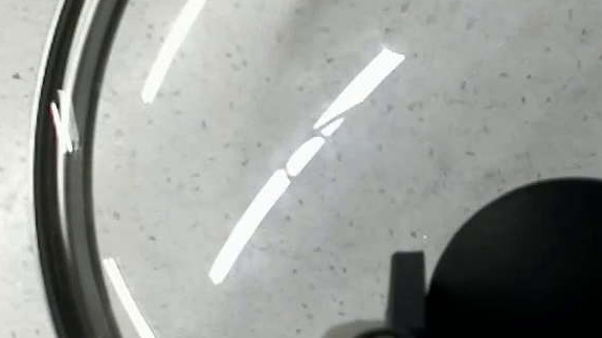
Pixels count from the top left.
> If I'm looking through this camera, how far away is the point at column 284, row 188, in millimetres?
311 millimetres
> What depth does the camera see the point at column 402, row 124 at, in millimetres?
297 millimetres
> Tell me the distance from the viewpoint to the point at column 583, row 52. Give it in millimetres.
278 millimetres
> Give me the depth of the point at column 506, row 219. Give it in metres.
0.145 metres
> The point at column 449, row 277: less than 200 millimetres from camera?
yep
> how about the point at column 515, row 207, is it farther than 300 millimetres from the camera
nope
